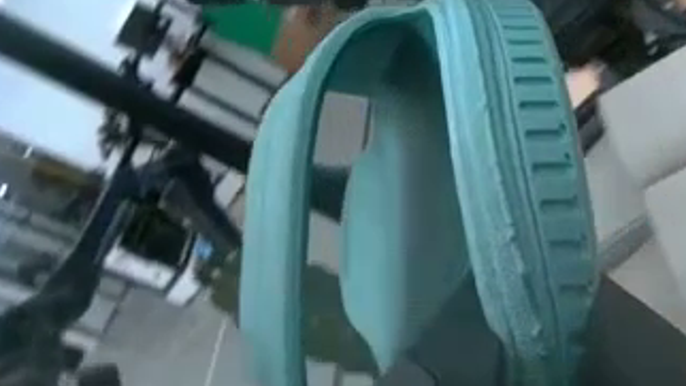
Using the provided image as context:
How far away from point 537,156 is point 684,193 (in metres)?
0.30

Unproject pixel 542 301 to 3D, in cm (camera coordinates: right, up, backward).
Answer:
(2.5, -1.4, -8.5)

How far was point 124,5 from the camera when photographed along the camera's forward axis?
593.2cm

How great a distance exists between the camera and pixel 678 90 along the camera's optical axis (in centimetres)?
39.1

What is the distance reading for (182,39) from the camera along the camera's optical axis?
611.0cm

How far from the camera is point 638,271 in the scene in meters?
0.40

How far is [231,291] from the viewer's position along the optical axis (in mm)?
528

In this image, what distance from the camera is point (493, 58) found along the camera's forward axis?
9.9cm

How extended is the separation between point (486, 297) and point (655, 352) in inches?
0.87

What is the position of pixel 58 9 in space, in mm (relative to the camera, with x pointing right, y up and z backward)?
(-2152, 1425, -5796)

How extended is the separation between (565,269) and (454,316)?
1.6 centimetres

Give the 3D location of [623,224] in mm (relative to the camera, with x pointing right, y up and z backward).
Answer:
(179, -21, -422)

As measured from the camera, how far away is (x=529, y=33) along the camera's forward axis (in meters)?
0.10

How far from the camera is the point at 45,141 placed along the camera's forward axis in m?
5.73

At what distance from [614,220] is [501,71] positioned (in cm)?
36.9

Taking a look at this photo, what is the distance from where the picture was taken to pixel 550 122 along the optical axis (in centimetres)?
9.3

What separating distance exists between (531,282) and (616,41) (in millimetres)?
670
